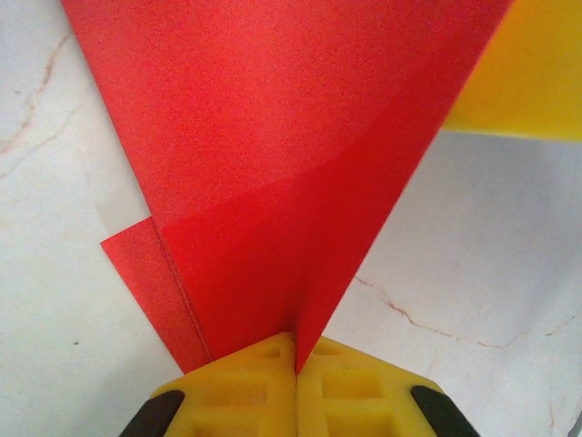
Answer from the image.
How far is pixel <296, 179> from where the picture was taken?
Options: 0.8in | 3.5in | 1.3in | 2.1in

3.5in

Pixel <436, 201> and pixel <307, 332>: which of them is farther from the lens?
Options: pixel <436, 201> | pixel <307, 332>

pixel <436, 201>

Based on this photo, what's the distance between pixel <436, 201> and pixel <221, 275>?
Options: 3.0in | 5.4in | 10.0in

3.0in

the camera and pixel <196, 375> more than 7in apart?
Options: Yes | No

No

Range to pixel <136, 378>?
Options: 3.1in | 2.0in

3.1in

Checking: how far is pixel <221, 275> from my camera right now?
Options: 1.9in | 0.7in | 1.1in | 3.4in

3.4in

